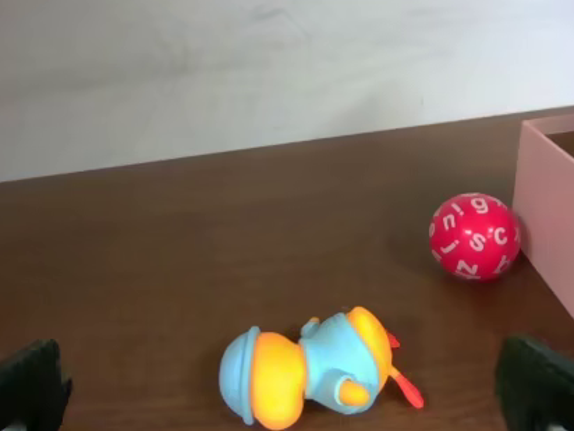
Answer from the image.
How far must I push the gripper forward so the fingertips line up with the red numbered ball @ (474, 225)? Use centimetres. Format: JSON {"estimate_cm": 20.8}
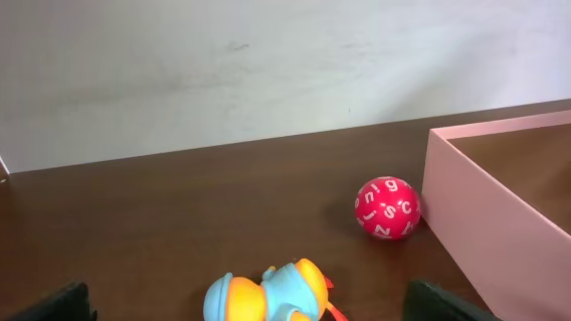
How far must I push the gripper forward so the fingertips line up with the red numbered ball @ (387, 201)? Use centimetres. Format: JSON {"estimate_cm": 20.7}
